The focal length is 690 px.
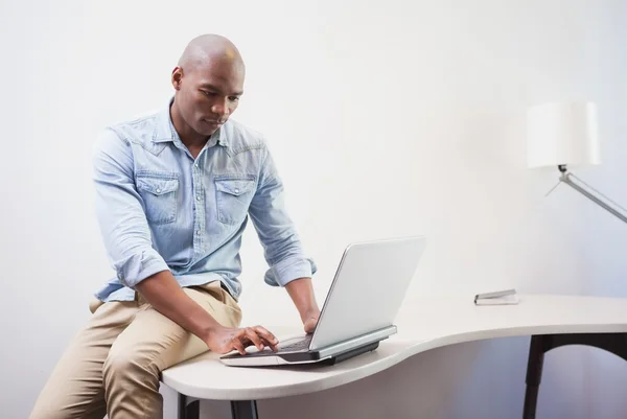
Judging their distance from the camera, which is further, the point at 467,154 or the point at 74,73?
the point at 467,154

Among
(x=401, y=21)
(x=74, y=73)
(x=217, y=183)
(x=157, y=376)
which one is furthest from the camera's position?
(x=401, y=21)

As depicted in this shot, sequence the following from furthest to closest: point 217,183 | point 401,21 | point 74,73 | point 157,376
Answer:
point 401,21 → point 74,73 → point 217,183 → point 157,376

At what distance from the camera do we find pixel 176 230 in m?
1.76

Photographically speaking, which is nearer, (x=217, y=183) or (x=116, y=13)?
(x=217, y=183)

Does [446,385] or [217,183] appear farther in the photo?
[446,385]

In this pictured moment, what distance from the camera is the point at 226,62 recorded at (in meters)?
1.70

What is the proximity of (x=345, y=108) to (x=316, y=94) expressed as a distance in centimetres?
13

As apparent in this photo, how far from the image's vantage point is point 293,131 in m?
2.50

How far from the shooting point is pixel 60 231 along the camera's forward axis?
2227mm

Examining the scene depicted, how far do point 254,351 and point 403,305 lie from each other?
1.10 m

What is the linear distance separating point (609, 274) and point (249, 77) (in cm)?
172

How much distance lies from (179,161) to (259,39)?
2.80 feet

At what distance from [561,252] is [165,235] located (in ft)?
5.85

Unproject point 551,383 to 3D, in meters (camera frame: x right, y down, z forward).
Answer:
(0.99, 0.73, 2.87)

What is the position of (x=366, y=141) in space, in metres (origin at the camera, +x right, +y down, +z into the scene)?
(0.20, -0.26, 2.61)

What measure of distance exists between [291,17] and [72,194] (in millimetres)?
992

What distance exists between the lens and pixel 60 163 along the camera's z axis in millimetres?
2230

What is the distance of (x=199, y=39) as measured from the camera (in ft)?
5.75

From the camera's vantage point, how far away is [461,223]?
2729 mm

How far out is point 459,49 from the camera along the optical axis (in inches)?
108

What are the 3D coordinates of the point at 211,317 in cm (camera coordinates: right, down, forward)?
(-23, 24, 154)

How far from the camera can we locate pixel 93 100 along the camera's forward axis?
2.26 m
